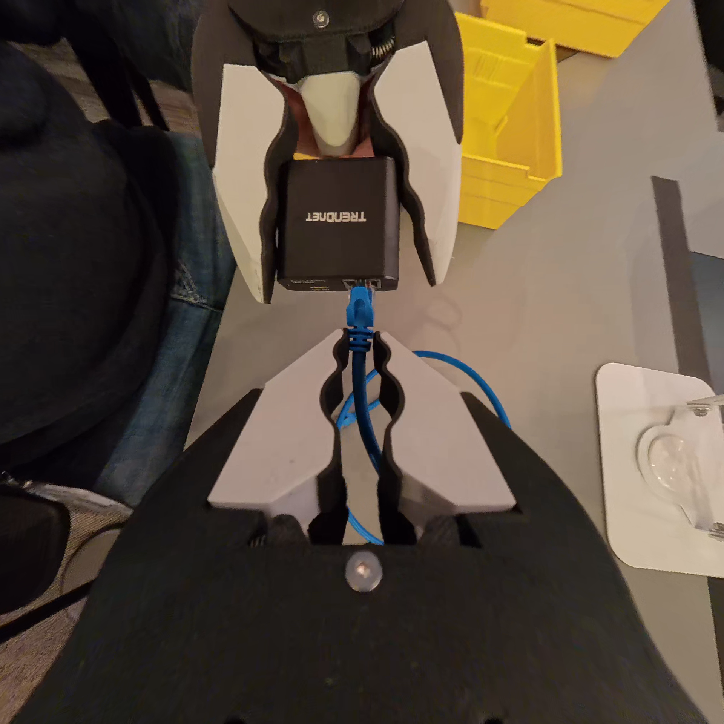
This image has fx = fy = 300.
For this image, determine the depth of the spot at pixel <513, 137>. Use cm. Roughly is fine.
Its depth is about 41 cm.
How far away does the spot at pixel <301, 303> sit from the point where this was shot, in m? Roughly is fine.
Looks like 0.35 m.
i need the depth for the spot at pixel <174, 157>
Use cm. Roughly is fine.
Depth: 36 cm.
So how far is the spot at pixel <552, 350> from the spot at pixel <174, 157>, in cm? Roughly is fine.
I get 51 cm.
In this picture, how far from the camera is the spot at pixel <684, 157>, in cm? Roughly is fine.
The spot at pixel <684, 157> sits about 51 cm away.
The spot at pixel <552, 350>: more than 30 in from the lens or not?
no
